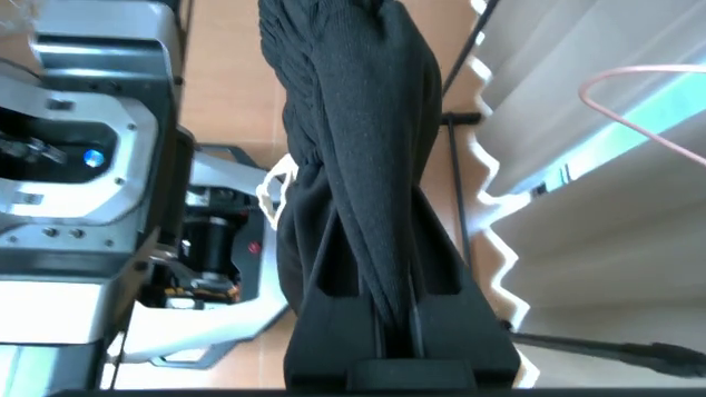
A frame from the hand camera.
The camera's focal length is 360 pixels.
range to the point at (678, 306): 62.3 cm
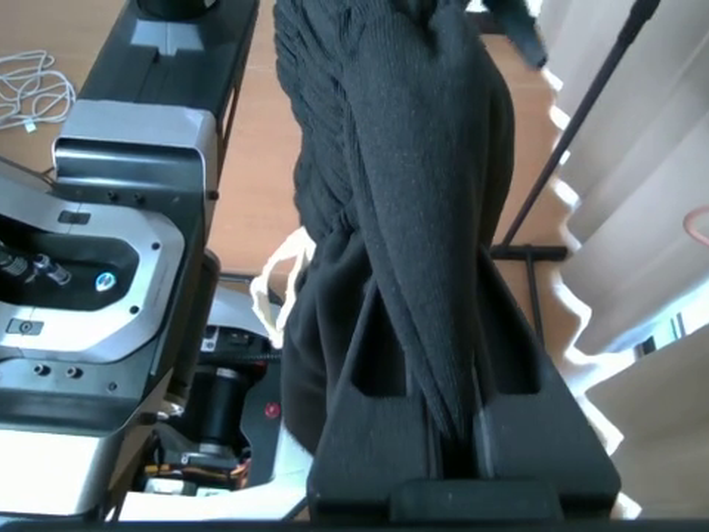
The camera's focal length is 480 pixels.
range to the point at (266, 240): 139.7 cm
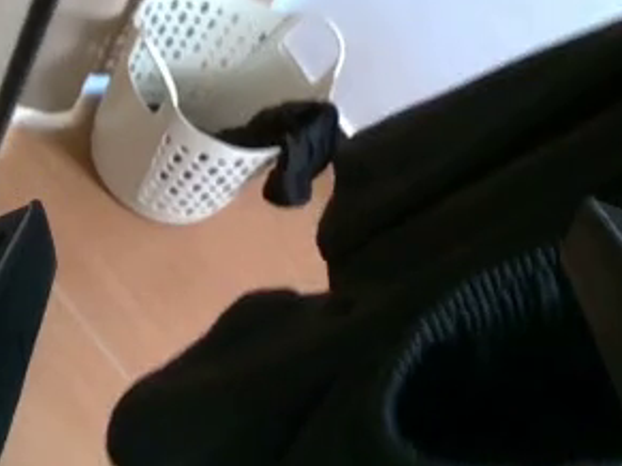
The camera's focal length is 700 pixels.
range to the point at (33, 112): 132.8 cm
